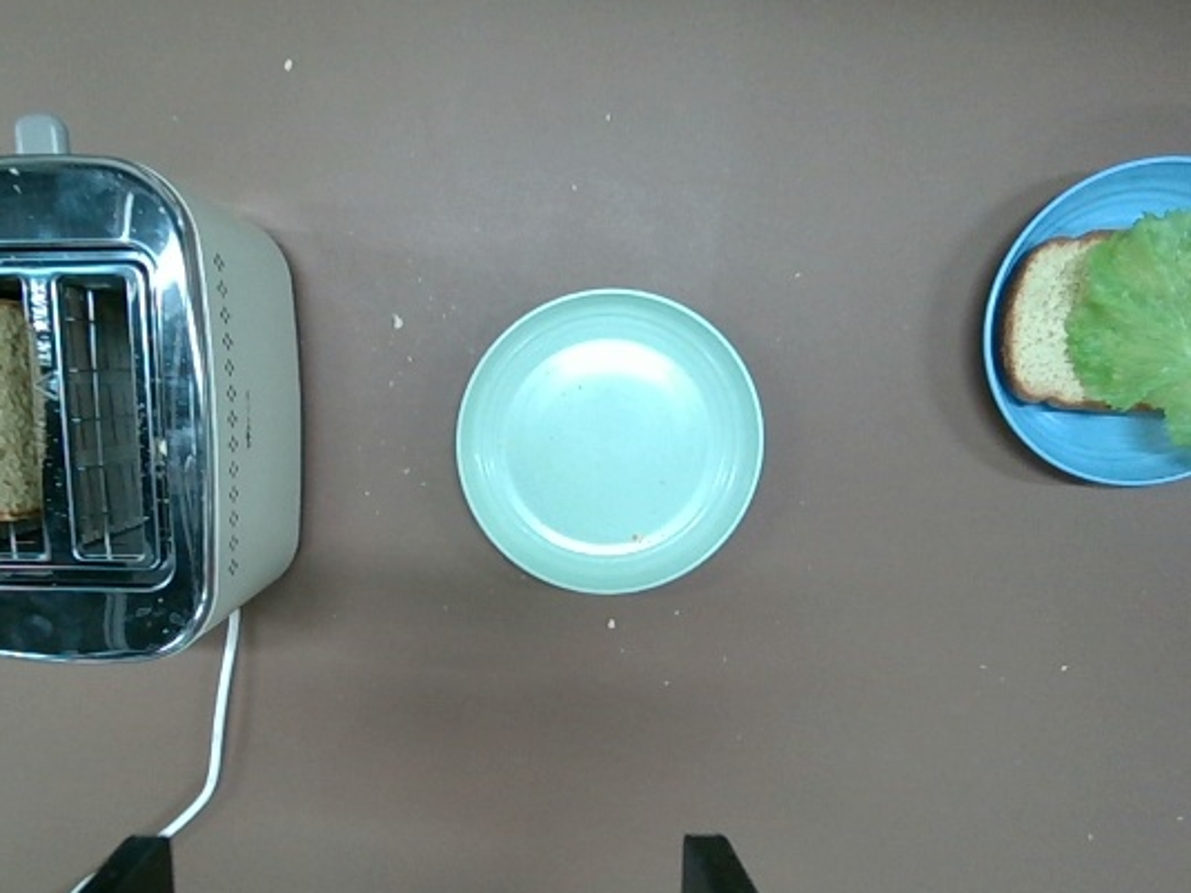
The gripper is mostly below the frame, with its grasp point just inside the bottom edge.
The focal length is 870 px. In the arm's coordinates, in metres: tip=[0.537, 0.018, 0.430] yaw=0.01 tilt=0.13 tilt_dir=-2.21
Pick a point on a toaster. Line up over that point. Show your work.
Toaster: at (154, 295)
Where the gripper would land: (521, 495)
Offset right in the picture ≈ -0.165 m
Offset up in the picture ≈ 0.126 m
Picture right, in the arm's axes = (cos(yaw), sin(yaw)) = (cos(0.01), sin(0.01)) = (1.000, 0.010)
Picture up, in the arm's axes = (-sin(yaw), cos(yaw)) = (-0.010, 1.000)
Move = offset right × picture right + offset up × picture up = -0.165 × (1.000, 0.010) + 0.126 × (-0.010, 1.000) = (-0.166, 0.124) m
New position = tip + move = (0.537, 0.018) + (-0.166, 0.124) = (0.371, 0.142) m
Length of the move = √((-0.166)² + 0.124²) = 0.207 m
Already lined up (within 0.02 m)? 0.207 ≥ 0.02, so no
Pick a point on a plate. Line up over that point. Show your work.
Plate: at (608, 439)
Where the gripper would land: (521, 495)
Offset right in the picture ≈ 0.059 m
Offset up in the picture ≈ 0.036 m
Picture right, in the arm's axes = (cos(yaw), sin(yaw)) = (cos(0.01), sin(0.01)) = (1.000, 0.010)
Picture up, in the arm's axes = (-sin(yaw), cos(yaw)) = (-0.010, 1.000)
Move = offset right × picture right + offset up × picture up = 0.059 × (1.000, 0.010) + 0.036 × (-0.010, 1.000) = (0.059, 0.037) m
New position = tip + move = (0.537, 0.018) + (0.059, 0.037) = (0.596, 0.055) m
Length of the move = √(0.059² + 0.037²) = 0.070 m
Already lined up (within 0.02 m)? 0.070 ≥ 0.02, so no
